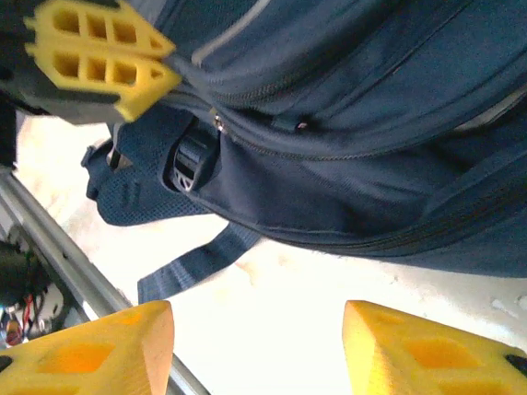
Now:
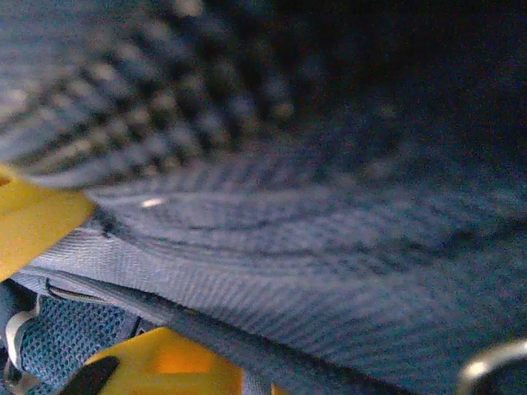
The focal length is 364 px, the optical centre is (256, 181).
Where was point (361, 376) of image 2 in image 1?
on the gripper
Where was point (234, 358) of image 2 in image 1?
on the gripper
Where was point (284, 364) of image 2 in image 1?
on the gripper
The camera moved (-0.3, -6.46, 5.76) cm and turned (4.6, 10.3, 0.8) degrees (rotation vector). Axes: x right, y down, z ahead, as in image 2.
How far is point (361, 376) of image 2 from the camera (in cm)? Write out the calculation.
Match in image 1: it moves with the camera, so can't triangulate
Depth ≈ 5.8 cm
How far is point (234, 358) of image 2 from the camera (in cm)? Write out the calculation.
Match in image 1: it moves with the camera, so can't triangulate
Depth ≈ 6.4 cm
